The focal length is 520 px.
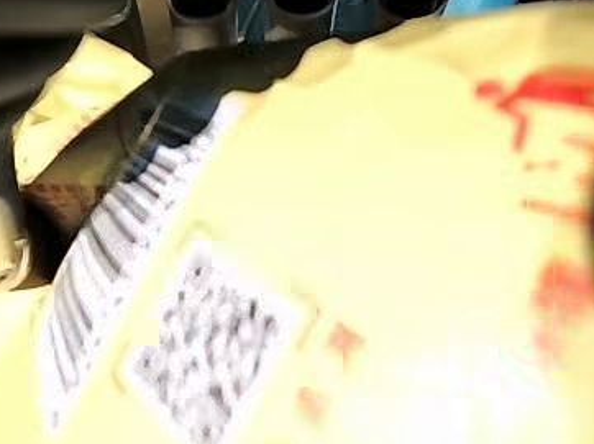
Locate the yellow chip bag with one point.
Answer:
(370, 364)

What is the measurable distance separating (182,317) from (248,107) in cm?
3.0

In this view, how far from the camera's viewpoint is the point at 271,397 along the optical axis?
0.056 metres

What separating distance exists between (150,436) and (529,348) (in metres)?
0.043

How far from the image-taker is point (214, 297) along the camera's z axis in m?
0.064

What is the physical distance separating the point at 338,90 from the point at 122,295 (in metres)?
0.040

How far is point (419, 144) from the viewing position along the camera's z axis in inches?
2.42

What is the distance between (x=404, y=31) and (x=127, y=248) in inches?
1.81

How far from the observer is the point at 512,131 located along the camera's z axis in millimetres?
57

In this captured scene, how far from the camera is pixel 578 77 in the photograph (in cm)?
5.1

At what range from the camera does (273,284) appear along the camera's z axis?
0.061m

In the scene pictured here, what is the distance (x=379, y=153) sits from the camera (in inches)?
2.48

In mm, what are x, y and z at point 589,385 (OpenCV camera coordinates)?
(24, 14, 47)

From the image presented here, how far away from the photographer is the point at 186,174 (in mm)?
74

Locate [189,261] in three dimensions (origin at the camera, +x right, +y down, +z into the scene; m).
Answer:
(-0.014, 0.005, 0.067)
